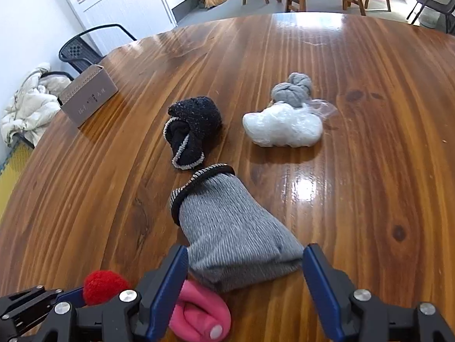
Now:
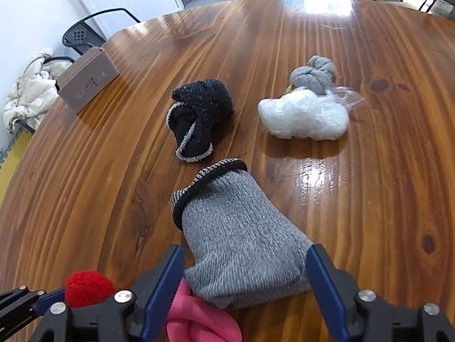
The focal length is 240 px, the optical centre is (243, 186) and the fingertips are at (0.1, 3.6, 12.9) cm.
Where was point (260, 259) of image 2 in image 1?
[246, 239]
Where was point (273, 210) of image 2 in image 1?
[257, 205]
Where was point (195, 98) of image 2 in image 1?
[188, 114]
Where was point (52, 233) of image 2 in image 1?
[57, 237]
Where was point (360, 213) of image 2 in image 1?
[334, 208]
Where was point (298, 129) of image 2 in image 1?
[277, 138]
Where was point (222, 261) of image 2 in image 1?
[214, 240]
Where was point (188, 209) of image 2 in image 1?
[185, 203]
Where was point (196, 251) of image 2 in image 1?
[192, 236]
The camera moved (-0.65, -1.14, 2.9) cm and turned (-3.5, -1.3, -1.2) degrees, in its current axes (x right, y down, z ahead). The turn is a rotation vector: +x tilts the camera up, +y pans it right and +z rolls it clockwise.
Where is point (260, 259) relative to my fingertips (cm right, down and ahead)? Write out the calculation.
Match in image 1: (246, 239)
Lens distortion: small
Corrected for the turn = (246, 239) rotated by (3.5, 1.3, 1.2) degrees = (250, 224)
Disparity in y = 224 − 259 = -35 px
Pixels from centre = 224 − 186 = 38 px
Depth = (focal length × move down − pixels from centre × move ahead) ÷ disparity = (240 × (-1.14) − 38 × 2.9) ÷ (-35) = (-273.6 − 110.2) ÷ (-35) = -383.8 ÷ (-35) = 11.0 cm
Right of the camera = (x − centre x) × depth ÷ focal length = (260 − 243) × 11.0 ÷ 240 = 0.8 cm
Down from the camera = (y − centre y) × depth ÷ focal length = (259 − 186) × 11.0 ÷ 240 = 3.3 cm
Offset = (right, down, depth) − fingertips = (0.8, 3.3, 11.0) − (0.1, 3.6, 12.9) = (0.7, -0.3, -1.9) cm
Between the fingers? yes
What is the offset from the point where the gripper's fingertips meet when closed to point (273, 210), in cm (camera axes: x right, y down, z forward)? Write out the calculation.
Match in image 1: (257, 205)
Lens distortion: small
Corrected for the turn = (257, 205) rotated by (3.5, 1.3, 1.2) degrees = (262, 191)
Disparity in y = 191 − 210 = -19 px
Pixels from centre = 191 − 186 = 5 px
Depth = (focal length × move down − pixels from centre × move ahead) ÷ disparity = (240 × (-1.14) − 5 × 2.9) ÷ (-19) = (-273.6 − 14.5) ÷ (-19) = -288.1 ÷ (-19) = 15.2 cm
Right of the camera = (x − centre x) × depth ÷ focal length = (273 − 243) × 15.2 ÷ 240 = 1.9 cm
Down from the camera = (y − centre y) × depth ÷ focal length = (210 − 186) × 15.2 ÷ 240 = 1.5 cm
Offset = (right, down, depth) − fingertips = (1.9, 1.5, 15.2) − (0.1, 3.6, 12.9) = (1.8, -2.1, 2.3) cm
Between the fingers? no
